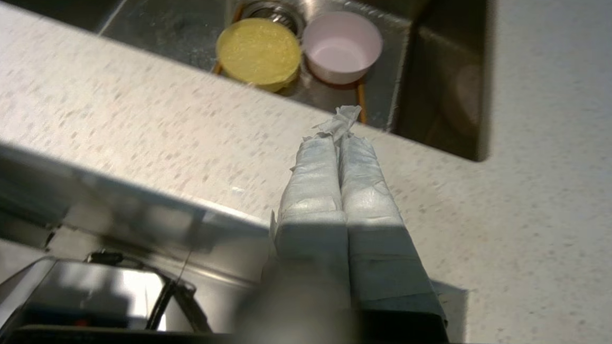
Depth of the spot at [445, 238] from the viewer?
=> 0.24 m
Find the distance between the spot at [129, 5] and the camera.
=> 0.53 m
Figure out whether the spot at [103, 276] or the spot at [175, 11] is nearer the camera.
=> The spot at [175, 11]
